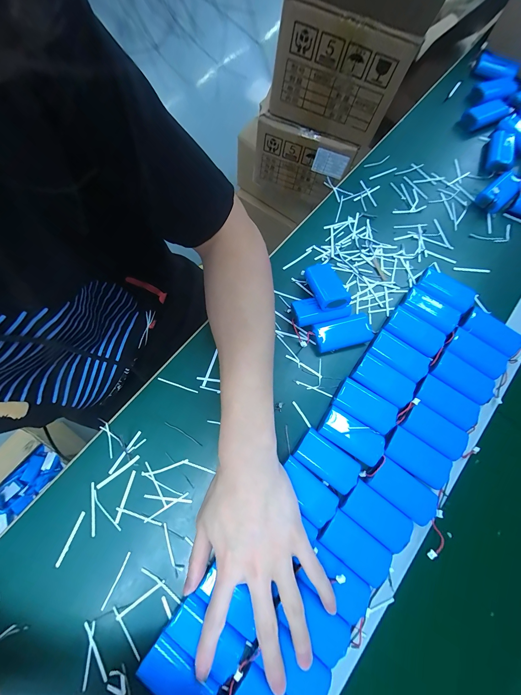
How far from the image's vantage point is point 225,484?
0.24 metres

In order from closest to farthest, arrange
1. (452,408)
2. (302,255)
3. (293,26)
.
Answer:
(452,408), (302,255), (293,26)

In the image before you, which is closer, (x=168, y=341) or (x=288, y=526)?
(x=288, y=526)

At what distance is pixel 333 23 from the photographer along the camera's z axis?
394 mm

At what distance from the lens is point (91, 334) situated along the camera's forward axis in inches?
13.18

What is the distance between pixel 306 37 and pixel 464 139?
0.988ft

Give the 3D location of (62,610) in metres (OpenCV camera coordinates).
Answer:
(-0.187, 0.249, 0.255)

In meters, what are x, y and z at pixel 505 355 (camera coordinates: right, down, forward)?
(0.296, 0.009, 0.326)

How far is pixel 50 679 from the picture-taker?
247 millimetres

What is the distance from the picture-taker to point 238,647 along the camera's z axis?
243 millimetres

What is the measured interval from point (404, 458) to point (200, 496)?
22.3 cm

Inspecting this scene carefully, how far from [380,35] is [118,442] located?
0.66 meters

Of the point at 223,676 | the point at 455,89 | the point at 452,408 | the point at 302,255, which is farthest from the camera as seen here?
the point at 455,89

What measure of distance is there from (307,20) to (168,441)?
0.62 meters

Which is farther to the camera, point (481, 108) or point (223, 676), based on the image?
point (481, 108)

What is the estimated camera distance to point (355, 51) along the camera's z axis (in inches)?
16.39

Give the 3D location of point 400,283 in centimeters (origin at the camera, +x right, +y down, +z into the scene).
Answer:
(19.1, -8.7, 36.7)

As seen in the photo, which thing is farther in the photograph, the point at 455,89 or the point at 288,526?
the point at 455,89

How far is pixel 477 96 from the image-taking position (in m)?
0.45

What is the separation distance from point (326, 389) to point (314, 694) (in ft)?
0.88

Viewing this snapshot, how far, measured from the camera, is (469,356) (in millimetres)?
323

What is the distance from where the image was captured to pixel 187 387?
319mm

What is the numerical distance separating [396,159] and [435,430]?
409 mm
